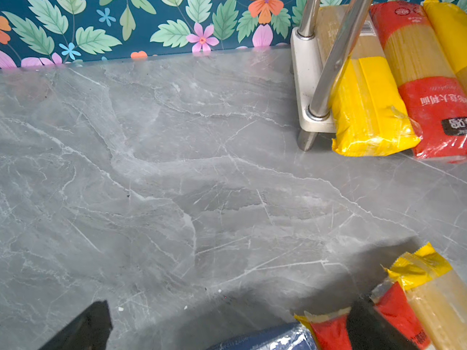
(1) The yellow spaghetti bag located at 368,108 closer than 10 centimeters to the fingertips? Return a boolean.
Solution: False
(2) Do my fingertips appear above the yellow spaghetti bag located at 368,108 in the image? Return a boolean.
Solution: False
